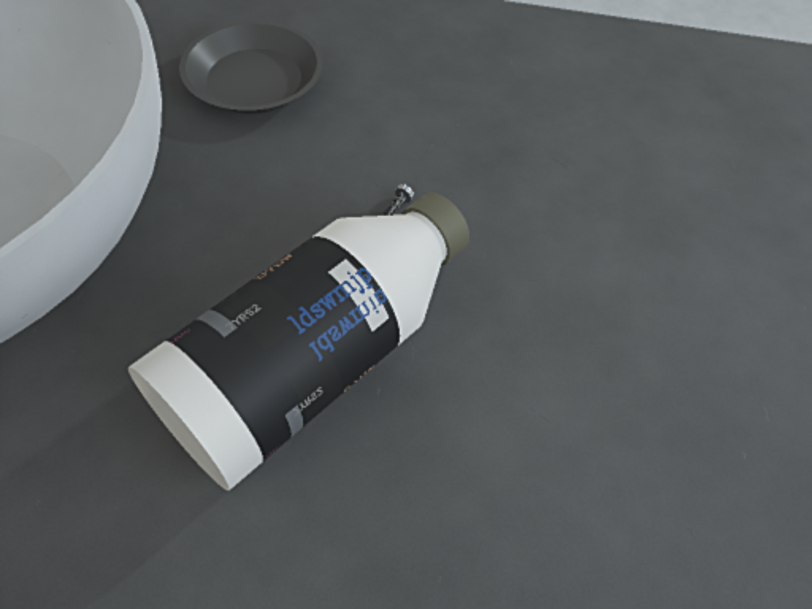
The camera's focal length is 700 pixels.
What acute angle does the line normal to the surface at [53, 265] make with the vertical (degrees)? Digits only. 82
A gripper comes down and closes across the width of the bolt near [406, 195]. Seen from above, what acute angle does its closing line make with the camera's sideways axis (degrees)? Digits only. 26
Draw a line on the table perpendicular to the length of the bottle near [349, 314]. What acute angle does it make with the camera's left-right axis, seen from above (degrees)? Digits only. 40
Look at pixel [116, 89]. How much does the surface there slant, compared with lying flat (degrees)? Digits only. 53
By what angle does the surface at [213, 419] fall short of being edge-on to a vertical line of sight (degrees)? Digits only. 53
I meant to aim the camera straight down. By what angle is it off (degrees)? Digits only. 34
